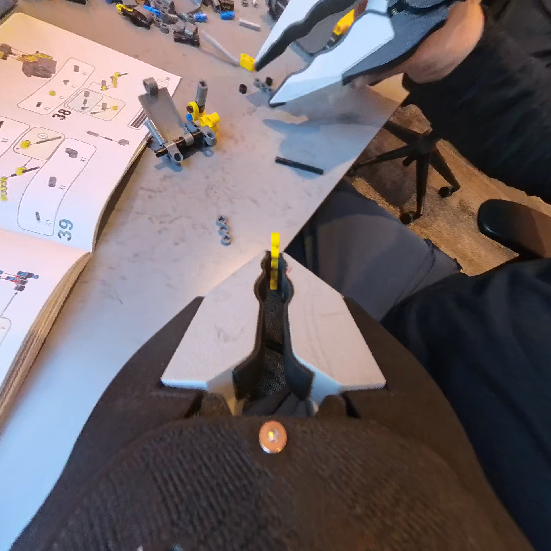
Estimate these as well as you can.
Prompt: If you measured from the camera, would pixel 486,140 or pixel 536,513 be closer? Return JSON.
Response: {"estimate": "pixel 536,513"}

Prompt: Tell me the distance between the camera and pixel 418,201. Answer in m. Return JSON.
Response: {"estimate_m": 1.168}

Prompt: please estimate depth for pixel 528,289
Answer in m. Return JSON.
Response: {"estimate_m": 0.207}

Prompt: How far into the scene is pixel 71,41, counting from the camera (m)? Return JSON.
Response: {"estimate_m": 0.192}

Prompt: For the log: distance between pixel 486,140 and pixel 390,62 (m)? Return JSON.
Response: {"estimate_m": 0.192}

Prompt: What depth does the camera see pixel 40,481 at (m)? Return JSON.
Response: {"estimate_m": 0.110}

Prompt: Quick check: how far is pixel 40,481 from pixel 536,513 (m)? Return JSON.
Response: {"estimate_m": 0.281}

